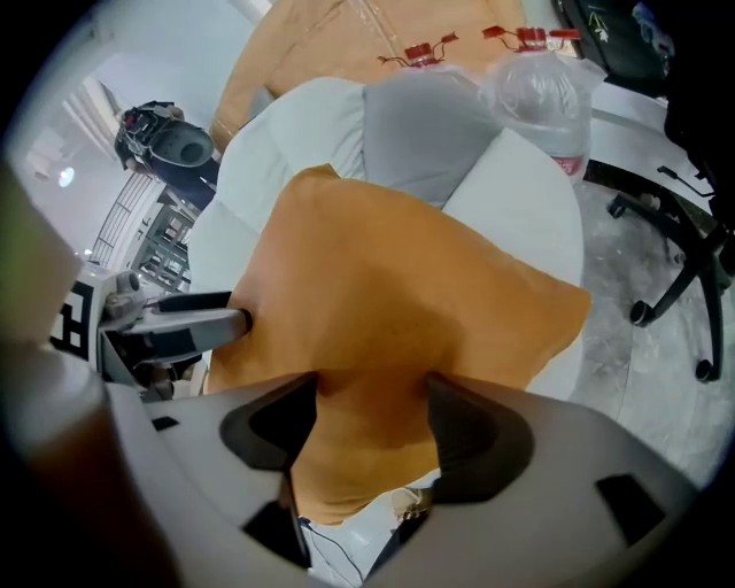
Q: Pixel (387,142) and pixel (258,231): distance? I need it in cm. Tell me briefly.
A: I get 36.8 centimetres.
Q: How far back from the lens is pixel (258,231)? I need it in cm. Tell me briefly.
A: About 39.6 centimetres from the camera.
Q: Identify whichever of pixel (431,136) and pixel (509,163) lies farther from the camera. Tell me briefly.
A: Probably pixel (431,136).
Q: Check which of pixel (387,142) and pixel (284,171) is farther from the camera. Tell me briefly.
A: Pixel (284,171) is deeper.
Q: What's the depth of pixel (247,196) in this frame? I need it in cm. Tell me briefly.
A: I'd say 34.6 centimetres.
